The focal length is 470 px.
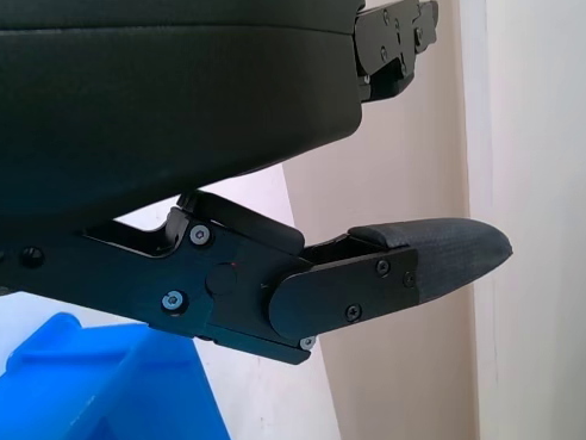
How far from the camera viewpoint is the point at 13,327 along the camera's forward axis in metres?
0.18

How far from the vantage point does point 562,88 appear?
0.32m

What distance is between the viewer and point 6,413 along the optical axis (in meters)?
0.15

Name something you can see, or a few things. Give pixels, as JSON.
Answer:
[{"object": "tray", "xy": [79, 438]}]

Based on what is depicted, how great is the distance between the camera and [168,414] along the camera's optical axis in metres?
0.20

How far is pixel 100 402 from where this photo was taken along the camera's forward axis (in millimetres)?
150

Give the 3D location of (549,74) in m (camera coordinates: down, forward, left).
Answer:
(-0.102, 0.317, -0.179)

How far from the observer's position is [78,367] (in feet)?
0.54

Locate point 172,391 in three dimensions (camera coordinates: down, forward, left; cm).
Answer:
(7.3, 19.7, 5.1)

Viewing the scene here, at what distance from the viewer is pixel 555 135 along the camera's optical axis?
1.079ft

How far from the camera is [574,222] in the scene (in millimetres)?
344
